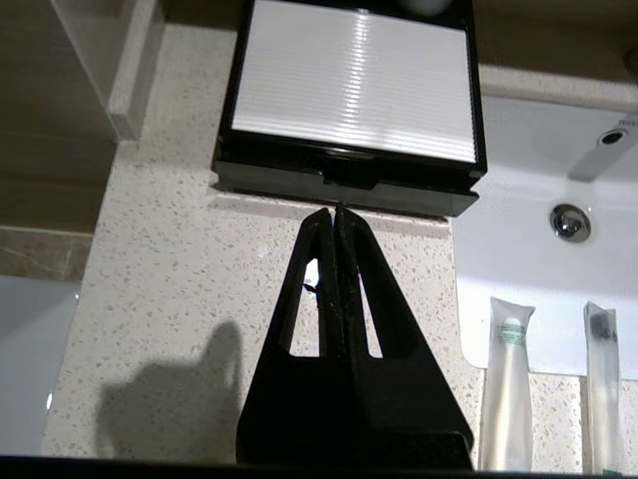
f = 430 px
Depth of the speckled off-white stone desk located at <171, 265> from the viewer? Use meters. Maybe 0.353 meters.
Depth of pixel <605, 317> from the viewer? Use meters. Maybe 0.386 meters.
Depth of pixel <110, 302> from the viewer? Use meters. Maybe 0.335 meters.
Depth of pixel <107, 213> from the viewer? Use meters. Maybe 0.362 meters.
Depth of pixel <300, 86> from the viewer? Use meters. Maybe 0.362 meters.
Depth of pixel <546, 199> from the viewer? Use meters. Maybe 0.526 meters.
